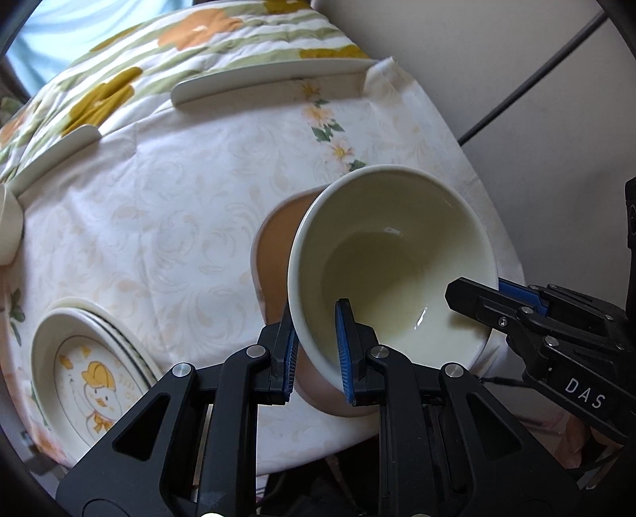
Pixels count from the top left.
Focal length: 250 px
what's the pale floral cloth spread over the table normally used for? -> covering and protecting a table
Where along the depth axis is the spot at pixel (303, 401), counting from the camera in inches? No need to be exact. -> About 7 inches.
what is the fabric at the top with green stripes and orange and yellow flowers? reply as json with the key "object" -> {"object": "cloth"}
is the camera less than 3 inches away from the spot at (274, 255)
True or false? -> False.
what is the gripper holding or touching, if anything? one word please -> bowl
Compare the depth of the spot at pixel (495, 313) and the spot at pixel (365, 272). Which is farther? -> The spot at pixel (365, 272).
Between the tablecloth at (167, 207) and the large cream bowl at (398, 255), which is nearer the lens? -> The large cream bowl.
